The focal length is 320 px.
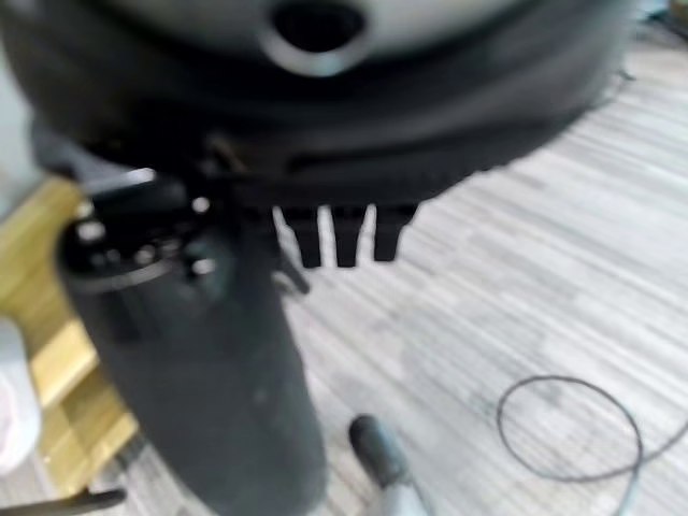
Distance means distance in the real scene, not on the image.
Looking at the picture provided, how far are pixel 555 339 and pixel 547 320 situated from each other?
3.1cm

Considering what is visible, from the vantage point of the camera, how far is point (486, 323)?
1.846ft

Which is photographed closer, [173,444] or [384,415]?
[173,444]

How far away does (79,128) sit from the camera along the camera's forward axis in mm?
49

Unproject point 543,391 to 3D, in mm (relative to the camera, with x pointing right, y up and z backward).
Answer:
(314, -195, -499)

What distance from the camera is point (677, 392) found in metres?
0.453

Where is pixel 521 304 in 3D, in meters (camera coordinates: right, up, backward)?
(0.315, -0.066, -0.562)

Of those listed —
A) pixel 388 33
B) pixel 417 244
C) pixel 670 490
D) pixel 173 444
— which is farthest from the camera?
pixel 417 244

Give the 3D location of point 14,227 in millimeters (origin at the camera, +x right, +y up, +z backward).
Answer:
(-457, 55, -445)

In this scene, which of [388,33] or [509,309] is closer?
[388,33]

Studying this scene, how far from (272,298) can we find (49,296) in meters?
0.570

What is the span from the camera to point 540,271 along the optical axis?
58.1 centimetres

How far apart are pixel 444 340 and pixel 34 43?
1.945 feet

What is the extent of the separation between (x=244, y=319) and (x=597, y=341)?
2.058 ft

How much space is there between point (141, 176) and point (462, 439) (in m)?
0.571

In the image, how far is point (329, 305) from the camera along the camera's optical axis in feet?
2.139

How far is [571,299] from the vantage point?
0.547 metres

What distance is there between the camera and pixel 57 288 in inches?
18.52

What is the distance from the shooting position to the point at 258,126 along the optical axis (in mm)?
48

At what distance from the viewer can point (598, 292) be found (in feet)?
1.775

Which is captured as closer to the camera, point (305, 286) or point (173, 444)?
point (173, 444)

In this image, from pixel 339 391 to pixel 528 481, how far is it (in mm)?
309

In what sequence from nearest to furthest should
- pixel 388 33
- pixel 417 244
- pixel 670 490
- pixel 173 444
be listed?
pixel 388 33 → pixel 173 444 → pixel 670 490 → pixel 417 244
